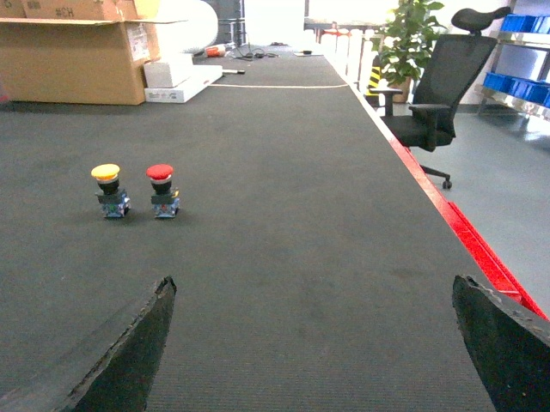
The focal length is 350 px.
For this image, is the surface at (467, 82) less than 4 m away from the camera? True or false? True.
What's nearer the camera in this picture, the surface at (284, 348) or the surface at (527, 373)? Between the surface at (284, 348) and the surface at (527, 373), the lens is nearest to the surface at (527, 373).
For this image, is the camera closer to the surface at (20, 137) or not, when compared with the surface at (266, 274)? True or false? False.
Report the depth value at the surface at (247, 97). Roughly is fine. The camera's distance to the surface at (247, 97) comes out to 1.24 m.
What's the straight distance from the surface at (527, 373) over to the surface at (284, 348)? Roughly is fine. The distance separating the surface at (527, 373) and the surface at (284, 348) is roughly 0.28 m.
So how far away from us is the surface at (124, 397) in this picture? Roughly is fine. Seen from the camera, the surface at (124, 397) lies at a depth of 0.08 m.
